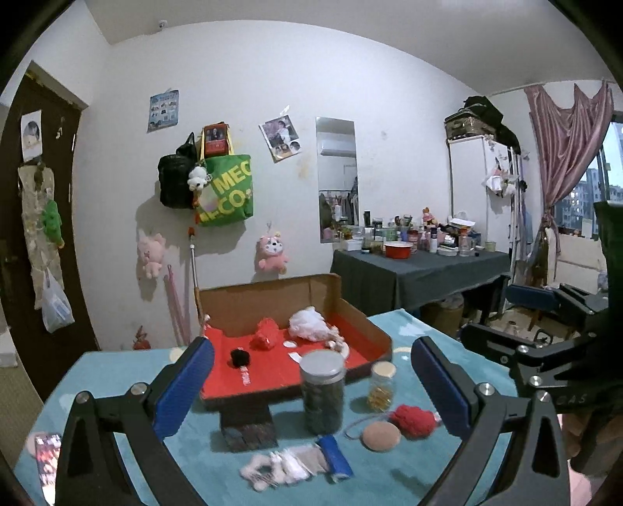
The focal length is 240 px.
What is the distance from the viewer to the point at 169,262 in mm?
1264

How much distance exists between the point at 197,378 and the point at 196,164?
126.9 centimetres

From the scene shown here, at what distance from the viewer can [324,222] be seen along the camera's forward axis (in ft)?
5.034

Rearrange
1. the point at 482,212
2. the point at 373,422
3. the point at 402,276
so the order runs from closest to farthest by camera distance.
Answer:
the point at 373,422
the point at 402,276
the point at 482,212

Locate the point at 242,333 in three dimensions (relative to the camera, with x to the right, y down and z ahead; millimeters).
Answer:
(-177, 160, 573)

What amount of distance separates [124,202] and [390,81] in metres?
2.169

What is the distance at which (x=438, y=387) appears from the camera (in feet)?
0.248

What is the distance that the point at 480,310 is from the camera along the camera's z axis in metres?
1.595

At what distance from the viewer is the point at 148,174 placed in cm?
110.4

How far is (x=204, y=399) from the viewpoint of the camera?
1.005 feet

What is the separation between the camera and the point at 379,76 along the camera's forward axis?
1.407 m

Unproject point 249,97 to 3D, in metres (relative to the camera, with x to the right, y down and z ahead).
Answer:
(-0.399, -1.095, 1.189)

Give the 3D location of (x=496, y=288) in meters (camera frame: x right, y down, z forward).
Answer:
(1.382, 0.134, 1.398)

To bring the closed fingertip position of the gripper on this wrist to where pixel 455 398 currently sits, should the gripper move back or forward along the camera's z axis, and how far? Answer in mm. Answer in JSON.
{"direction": "back", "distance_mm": 68}

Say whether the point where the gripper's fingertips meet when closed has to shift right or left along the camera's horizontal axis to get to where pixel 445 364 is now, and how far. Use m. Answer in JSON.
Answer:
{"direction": "right", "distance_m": 0.052}

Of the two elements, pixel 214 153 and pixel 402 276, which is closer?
pixel 402 276

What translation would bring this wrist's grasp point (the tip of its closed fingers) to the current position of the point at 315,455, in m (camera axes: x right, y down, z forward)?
(0.004, 0.202, 0.108)

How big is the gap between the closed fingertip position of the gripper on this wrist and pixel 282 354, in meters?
0.396

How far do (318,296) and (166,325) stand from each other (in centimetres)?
123.7

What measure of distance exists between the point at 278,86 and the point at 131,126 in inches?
39.39

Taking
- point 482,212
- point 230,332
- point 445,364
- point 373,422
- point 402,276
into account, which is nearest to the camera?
point 445,364

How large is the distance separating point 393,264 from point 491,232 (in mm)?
1145

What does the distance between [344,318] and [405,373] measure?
227 millimetres

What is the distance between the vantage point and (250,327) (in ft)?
1.895

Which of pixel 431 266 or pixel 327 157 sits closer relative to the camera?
pixel 431 266

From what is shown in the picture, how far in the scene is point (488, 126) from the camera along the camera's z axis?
1.429 meters
